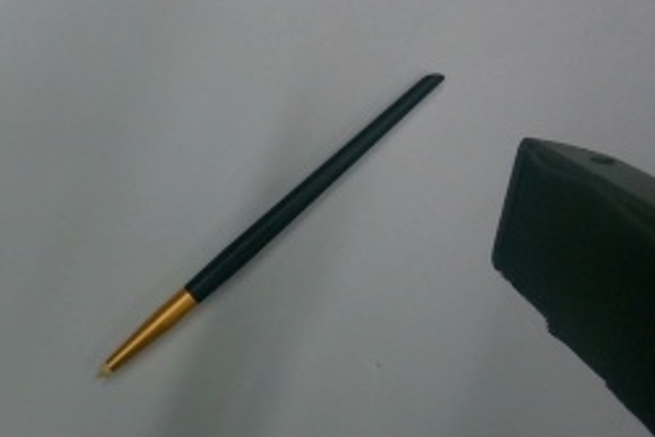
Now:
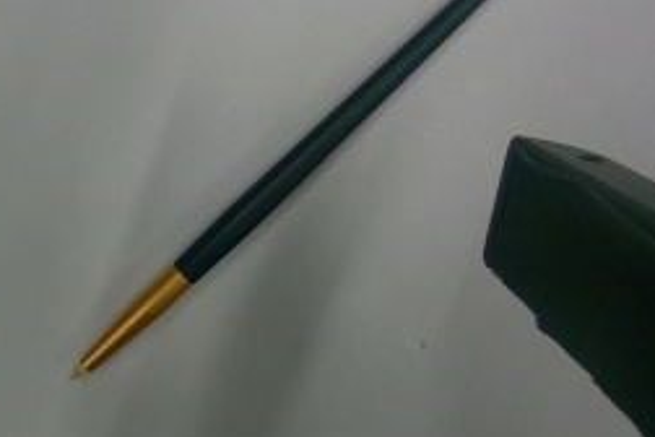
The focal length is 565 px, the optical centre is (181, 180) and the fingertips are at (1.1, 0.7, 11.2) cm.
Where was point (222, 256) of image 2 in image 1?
[223, 280]
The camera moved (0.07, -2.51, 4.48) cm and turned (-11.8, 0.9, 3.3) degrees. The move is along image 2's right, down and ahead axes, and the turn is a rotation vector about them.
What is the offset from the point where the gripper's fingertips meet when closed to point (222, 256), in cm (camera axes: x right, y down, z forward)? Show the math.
Same point in image 1: (223, 280)
Lens distortion: small
Corrected for the turn = (223, 280) rotated by (11.8, -0.9, -3.3) degrees = (216, 160)
Shift in y = 160 - 256 = -96 px
Pixels from centre = 160 - 180 = -20 px
Depth = (focal length * move down - pixels from centre * move ahead) / shift = (565 * (-2.51) - (-20) * 4.48) / (-96) = (-1418.15 - (-89.6)) / (-96) = -1328.55 / (-96) = 13.8 cm
Right of the camera = (x - centre x) * depth / focal length = (222 - 181) * 13.8 / 565 = 1.0 cm
Down from the camera = (y - centre y) * depth / focal length = (256 - 180) * 13.8 / 565 = 1.9 cm
Offset = (right, down, depth) - fingertips = (1.0, 1.9, 13.8) - (1.1, 0.7, 11.2) = (-0.1, 1.2, 2.6) cm
Would closing now pinch that exact spot? no
